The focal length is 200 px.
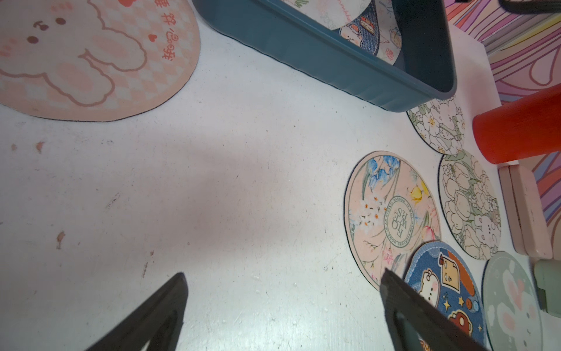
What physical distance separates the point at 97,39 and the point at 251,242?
21.1cm

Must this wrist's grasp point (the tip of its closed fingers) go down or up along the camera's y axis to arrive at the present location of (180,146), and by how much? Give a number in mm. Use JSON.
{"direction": "up", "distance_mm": 72}

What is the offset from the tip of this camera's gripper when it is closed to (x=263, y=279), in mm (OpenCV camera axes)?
(-17, 41, 84)

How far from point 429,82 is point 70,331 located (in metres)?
0.449

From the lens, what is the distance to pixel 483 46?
0.541 m

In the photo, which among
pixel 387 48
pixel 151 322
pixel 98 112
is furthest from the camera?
pixel 387 48

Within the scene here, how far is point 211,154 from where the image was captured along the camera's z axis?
185 millimetres

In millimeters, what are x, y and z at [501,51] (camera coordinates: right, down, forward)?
(629, -322, 557)

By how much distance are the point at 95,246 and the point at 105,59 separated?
14.3 centimetres

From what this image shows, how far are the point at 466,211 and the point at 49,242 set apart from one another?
50.9 cm

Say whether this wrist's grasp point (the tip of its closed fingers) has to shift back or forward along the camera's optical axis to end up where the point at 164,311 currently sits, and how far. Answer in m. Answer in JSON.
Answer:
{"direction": "back", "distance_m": 0.018}

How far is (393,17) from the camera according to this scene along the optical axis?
1.162 ft

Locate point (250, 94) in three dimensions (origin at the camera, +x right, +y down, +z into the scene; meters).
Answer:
(-0.034, -0.081, 0.216)

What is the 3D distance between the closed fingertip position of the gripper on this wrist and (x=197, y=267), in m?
0.097

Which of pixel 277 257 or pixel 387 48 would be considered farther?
pixel 387 48

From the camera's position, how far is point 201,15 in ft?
0.652

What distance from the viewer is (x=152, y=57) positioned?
0.182 metres

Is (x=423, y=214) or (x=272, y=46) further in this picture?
(x=423, y=214)

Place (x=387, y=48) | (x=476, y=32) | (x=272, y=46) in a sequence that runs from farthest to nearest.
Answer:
(x=476, y=32), (x=387, y=48), (x=272, y=46)

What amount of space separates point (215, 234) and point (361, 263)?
0.541ft

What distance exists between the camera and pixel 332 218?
223 mm

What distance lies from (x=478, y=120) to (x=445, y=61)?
225 millimetres

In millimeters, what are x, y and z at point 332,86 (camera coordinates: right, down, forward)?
(70, -110, 269)

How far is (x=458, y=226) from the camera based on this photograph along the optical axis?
31.4 centimetres

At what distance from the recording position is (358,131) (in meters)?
0.271

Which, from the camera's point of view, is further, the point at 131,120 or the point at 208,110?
the point at 208,110

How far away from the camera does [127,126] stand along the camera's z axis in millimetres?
163
